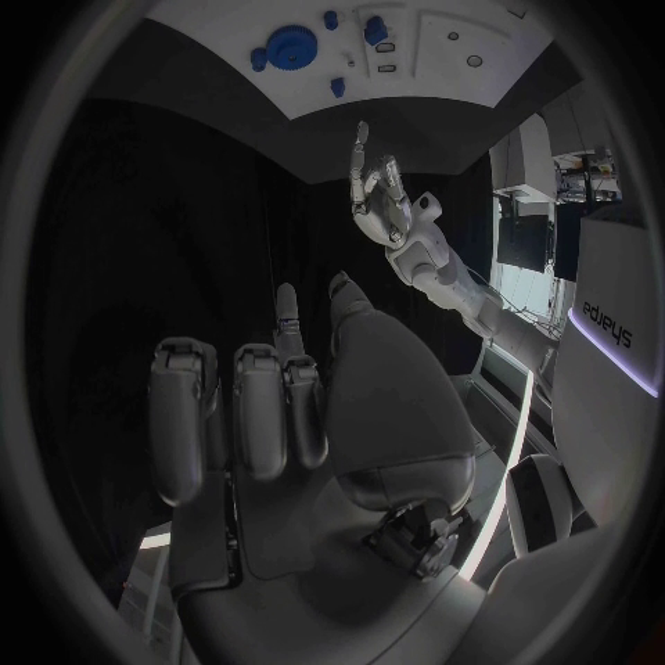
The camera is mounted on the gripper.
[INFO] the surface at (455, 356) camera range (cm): 134.8
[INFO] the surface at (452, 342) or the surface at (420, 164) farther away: surface at (452, 342)
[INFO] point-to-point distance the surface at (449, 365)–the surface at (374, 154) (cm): 144.7
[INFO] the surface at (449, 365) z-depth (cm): 137.7
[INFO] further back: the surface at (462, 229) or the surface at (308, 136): surface at (462, 229)
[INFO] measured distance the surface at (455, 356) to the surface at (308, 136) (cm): 159.4
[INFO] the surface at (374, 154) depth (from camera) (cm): 44.0
